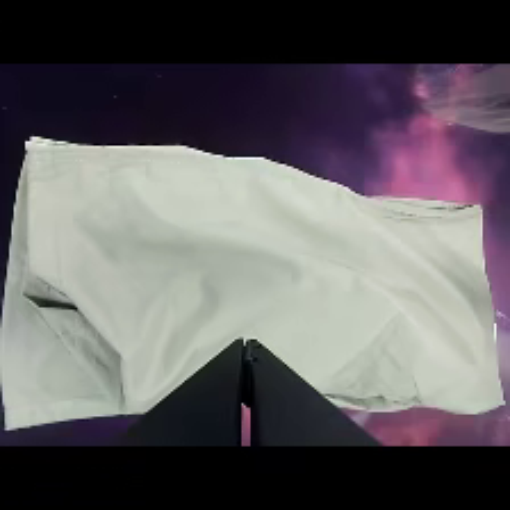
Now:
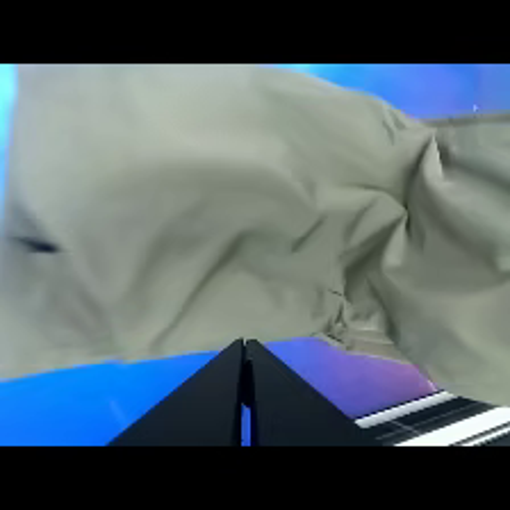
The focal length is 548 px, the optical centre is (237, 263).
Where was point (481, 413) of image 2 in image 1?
out of view
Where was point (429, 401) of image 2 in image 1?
out of view
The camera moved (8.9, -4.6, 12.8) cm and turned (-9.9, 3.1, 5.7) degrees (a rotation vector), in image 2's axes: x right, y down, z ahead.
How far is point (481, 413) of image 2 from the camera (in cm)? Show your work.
Match in image 1: out of view, so can't triangulate
Estimated depth ≈ 69.6 cm
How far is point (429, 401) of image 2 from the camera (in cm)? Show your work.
Match in image 1: out of view, so can't triangulate
Estimated depth ≈ 64.8 cm
